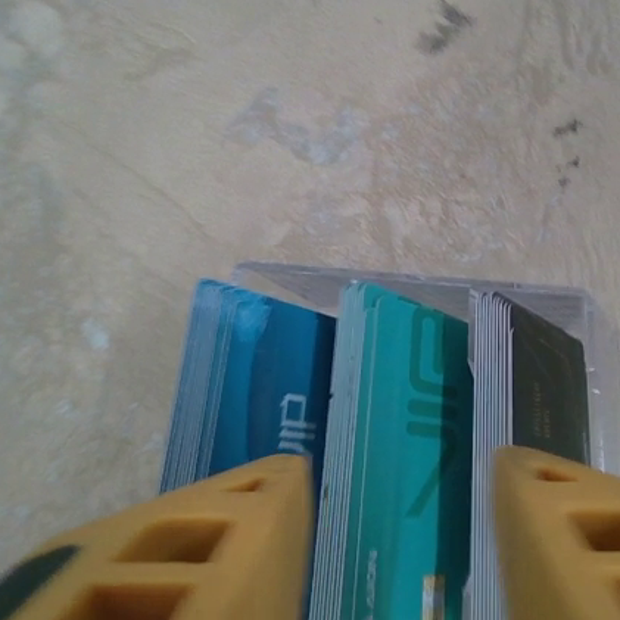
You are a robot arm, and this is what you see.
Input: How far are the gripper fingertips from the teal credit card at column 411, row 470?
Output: Something like 2.3 inches.
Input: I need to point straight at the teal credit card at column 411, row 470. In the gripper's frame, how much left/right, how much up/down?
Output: You'd move 0.2 inches to the right and 1.6 inches down.
